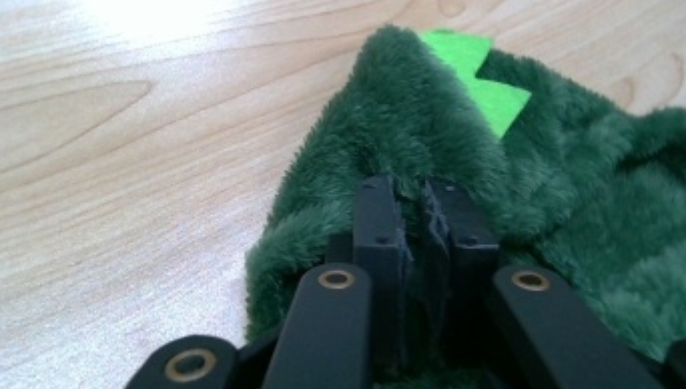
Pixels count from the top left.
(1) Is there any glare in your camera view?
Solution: Yes, there's a bright patch of glare on the table at the upper left.
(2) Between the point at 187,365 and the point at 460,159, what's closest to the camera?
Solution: The point at 187,365
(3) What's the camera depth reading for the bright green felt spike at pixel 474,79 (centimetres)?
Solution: 10.1 centimeters
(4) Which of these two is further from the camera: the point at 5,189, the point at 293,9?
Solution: The point at 293,9
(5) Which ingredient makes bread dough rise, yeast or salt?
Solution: Yeast
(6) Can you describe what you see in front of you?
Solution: My black gripper is over a dark green, fluffy piece of fabric with bright green pointed pieces along it. The fabric is lying on a light wood-grain surface, which is otherwise bare on the left.
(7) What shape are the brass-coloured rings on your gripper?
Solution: Round
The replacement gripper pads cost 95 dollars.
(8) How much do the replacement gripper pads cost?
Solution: 95 dollars
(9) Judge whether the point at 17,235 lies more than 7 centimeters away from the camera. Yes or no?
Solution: Yes
